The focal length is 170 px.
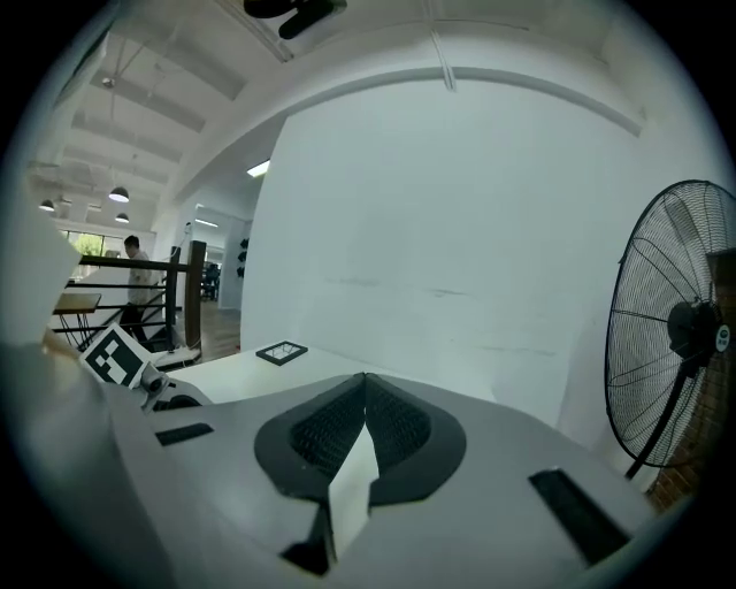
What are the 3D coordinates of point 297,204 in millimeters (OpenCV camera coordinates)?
(-340, -416, 752)

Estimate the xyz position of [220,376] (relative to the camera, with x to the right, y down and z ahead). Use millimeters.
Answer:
(-388, 228, 346)

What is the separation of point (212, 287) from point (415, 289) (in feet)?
18.932

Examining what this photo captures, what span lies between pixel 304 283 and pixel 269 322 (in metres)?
0.292

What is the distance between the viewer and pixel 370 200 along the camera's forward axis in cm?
61.7

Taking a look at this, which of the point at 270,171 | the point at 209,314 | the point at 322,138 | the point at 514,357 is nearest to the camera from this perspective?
the point at 514,357

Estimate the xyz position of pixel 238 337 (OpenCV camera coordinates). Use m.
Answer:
(-2.165, 0.793, 2.461)

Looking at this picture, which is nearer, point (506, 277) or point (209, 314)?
point (506, 277)

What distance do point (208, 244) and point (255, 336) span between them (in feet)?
16.364

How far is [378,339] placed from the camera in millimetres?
582

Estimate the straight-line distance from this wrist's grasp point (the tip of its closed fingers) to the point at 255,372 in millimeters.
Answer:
476

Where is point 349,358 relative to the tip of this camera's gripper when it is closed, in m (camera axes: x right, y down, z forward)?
(-0.063, 0.200, 0.510)

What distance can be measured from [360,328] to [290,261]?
0.441 metres

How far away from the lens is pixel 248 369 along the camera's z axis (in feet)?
1.370

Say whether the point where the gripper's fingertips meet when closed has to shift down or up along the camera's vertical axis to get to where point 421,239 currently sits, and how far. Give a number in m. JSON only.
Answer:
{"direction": "up", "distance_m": 0.220}

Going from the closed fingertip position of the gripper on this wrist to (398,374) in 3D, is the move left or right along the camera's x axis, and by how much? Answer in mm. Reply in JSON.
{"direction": "right", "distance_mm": 108}

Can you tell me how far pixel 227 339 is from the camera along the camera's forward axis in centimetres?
225.8

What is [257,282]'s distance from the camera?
0.827 metres

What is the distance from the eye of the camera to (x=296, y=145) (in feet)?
2.637

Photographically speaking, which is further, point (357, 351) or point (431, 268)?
point (357, 351)

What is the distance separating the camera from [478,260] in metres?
0.481

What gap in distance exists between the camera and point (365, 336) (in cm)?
60.0

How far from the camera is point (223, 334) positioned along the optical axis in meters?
2.444

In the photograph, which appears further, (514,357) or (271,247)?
(271,247)

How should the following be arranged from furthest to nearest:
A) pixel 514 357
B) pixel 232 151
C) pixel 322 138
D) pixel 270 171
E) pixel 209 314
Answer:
1. pixel 209 314
2. pixel 232 151
3. pixel 270 171
4. pixel 322 138
5. pixel 514 357

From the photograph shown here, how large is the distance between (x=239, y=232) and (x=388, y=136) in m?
5.175

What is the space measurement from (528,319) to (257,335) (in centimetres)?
116.0
